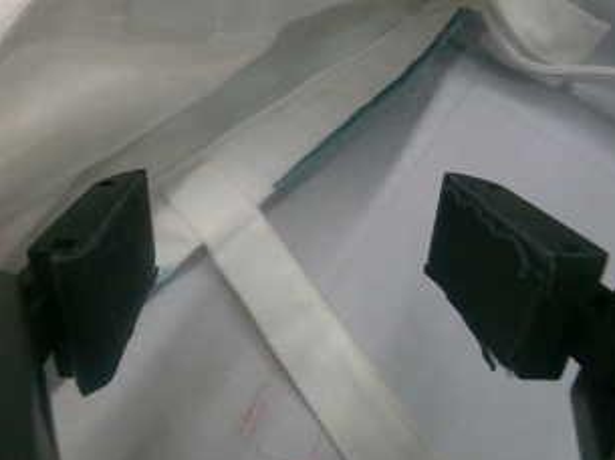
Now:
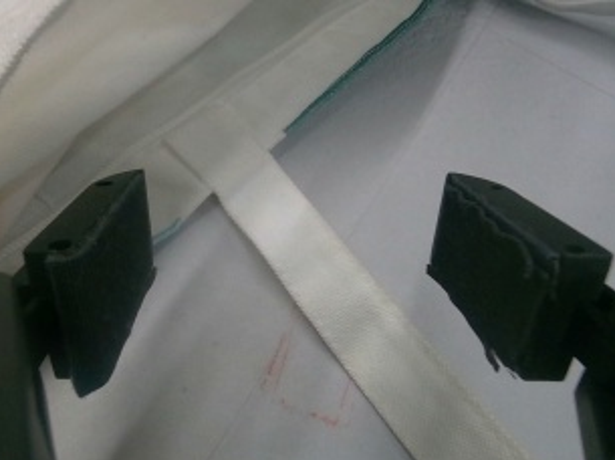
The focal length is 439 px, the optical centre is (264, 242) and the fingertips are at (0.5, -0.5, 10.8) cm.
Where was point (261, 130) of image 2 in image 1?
[251, 184]
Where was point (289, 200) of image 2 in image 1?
[274, 254]
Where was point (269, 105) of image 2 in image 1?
[261, 161]
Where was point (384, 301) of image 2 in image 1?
[357, 356]
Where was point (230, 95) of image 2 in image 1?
[225, 149]
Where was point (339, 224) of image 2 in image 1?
[320, 280]
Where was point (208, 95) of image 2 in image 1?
[205, 148]
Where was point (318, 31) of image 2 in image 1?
[311, 90]
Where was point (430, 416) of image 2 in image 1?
out of view
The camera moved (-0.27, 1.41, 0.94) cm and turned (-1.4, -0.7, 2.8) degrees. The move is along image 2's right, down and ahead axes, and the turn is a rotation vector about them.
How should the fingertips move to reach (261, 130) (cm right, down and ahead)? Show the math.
Match in image 1: (251, 184)
Lens distortion: small
With the camera's turn undone = (251, 184) rotated by (1.4, 0.7, -2.8) degrees = (253, 174)
Parallax in y = 174 − 130 = 44 px
Pixels from centre = 174 − 242 = -68 px
Depth = (focal length × move down − pixels from centre × move ahead) / parallax = (439 × 1.41 − (-68) × 0.94) / 44 = (618.99 − (-63.92)) / 44 = 682.91 / 44 = 15.5 cm
Right of the camera = (x − centre x) × depth / focal length = (261 − 264) × 15.5 / 439 = -0.1 cm
Down from the camera = (y − centre y) × depth / focal length = (130 − 242) × 15.5 / 439 = -4.0 cm
From the fingertips = (right, down, depth) − fingertips = (-0.1, -4.0, 15.5) − (0.5, -0.5, 10.8) = (-0.6, -3.5, 4.7) cm
Would closing now pinch that exact spot? no
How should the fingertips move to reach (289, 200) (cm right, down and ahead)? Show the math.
Match in image 1: (274, 254)
Lens distortion: small
With the camera's turn undone = (274, 254) rotated by (1.4, 0.7, -2.8) degrees = (280, 243)
Parallax in y = 243 − 200 = 43 px
Pixels from centre = 243 − 242 = 1 px
Depth = (focal length × move down − pixels from centre × move ahead) / parallax = (439 × 1.41 − 1 × 0.94) / 43 = (618.99 − 0.94) / 43 = 618.05 / 43 = 14.4 cm
Right of the camera = (x − centre x) × depth / focal length = (289 − 264) × 14.4 / 439 = 0.8 cm
Down from the camera = (y − centre y) × depth / focal length = (200 − 242) × 14.4 / 439 = -1.4 cm
From the fingertips = (right, down, depth) − fingertips = (0.8, -1.4, 14.4) − (0.5, -0.5, 10.8) = (0.3, -0.9, 3.6) cm
Would closing now pinch that exact spot? no
